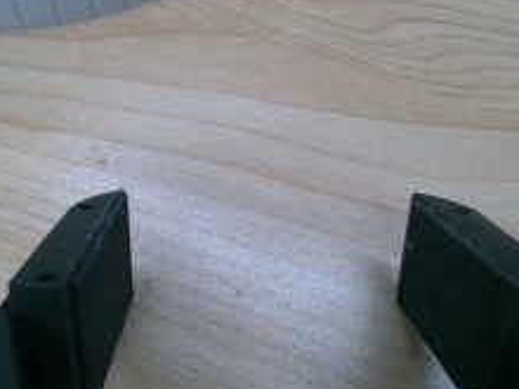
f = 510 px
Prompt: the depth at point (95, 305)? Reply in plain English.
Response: In this image, the depth of point (95, 305) is roughly 7.1 centimeters.

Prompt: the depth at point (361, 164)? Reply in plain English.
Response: In this image, the depth of point (361, 164) is roughly 12.5 centimeters.

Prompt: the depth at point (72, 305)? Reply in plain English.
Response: In this image, the depth of point (72, 305) is roughly 6.4 centimeters.

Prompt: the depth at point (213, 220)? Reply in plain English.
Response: In this image, the depth of point (213, 220) is roughly 11.5 centimeters.

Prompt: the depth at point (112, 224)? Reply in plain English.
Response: In this image, the depth of point (112, 224) is roughly 8.2 centimeters.

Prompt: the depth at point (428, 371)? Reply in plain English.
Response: In this image, the depth of point (428, 371) is roughly 10.1 centimeters.

